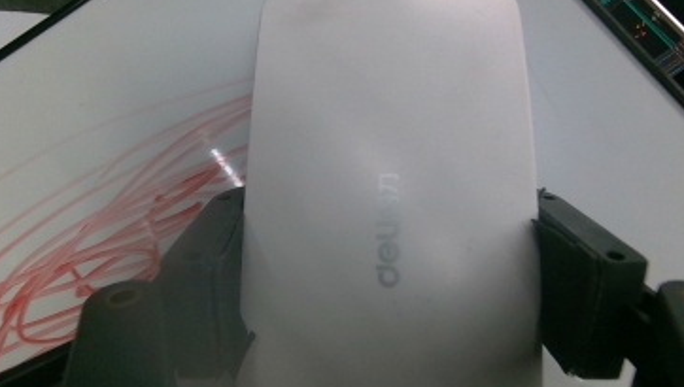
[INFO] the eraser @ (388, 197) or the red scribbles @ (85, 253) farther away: the red scribbles
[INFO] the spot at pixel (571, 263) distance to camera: 7.2 centimeters
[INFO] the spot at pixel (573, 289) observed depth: 7.1 centimeters
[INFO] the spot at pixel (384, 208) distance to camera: 8.0 centimeters
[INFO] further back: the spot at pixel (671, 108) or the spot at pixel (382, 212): the spot at pixel (671, 108)
